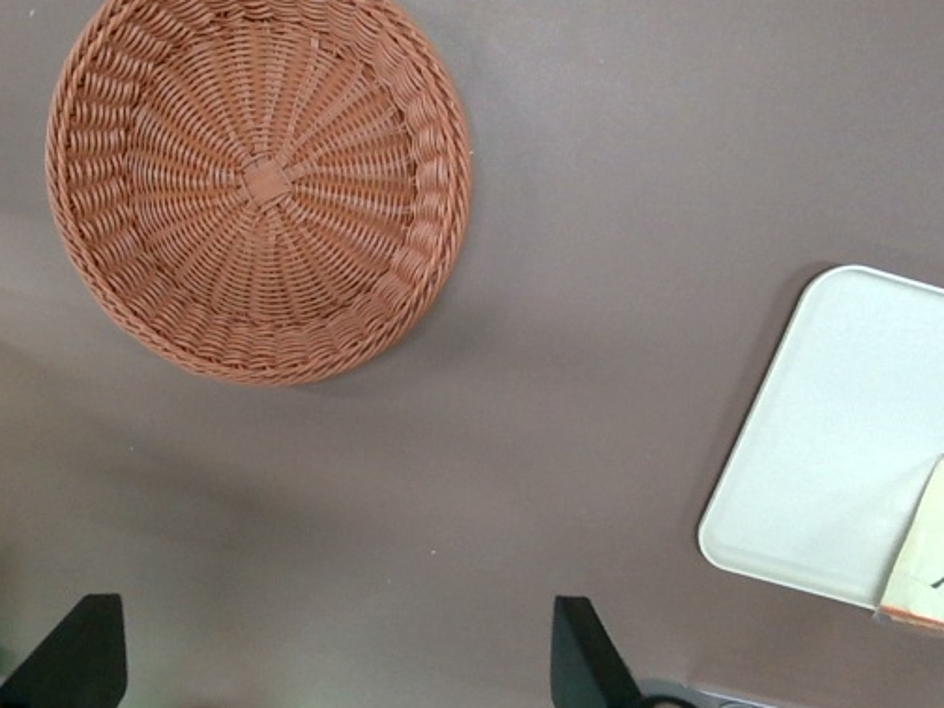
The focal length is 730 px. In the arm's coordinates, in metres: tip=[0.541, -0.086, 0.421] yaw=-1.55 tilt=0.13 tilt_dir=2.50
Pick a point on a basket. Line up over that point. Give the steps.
Basket: pixel (257, 137)
Spot straight below the gripper: (419, 310)
Error right in the image ≈ -0.119 m
Error up in the image ≈ 0.120 m
Image right, in the arm's axes = (cos(yaw), sin(yaw)) = (cos(-1.55), sin(-1.55)) = (0.021, -1.000)
Image up, in the arm's axes = (-sin(yaw), cos(yaw)) = (1.000, 0.021)
Move = error right × image right + error up × image up = -0.119 × (0.021, -1.000) + 0.120 × (1.000, 0.021) = (0.118, 0.122) m
Goal = tip + move = (0.541, -0.086) + (0.118, 0.122) = (0.659, 0.036) m
Length of the move = √(0.118² + 0.122²) = 0.170 m
Lined up before the move (within 0.02 m)? 0.170 ≥ 0.02, so no
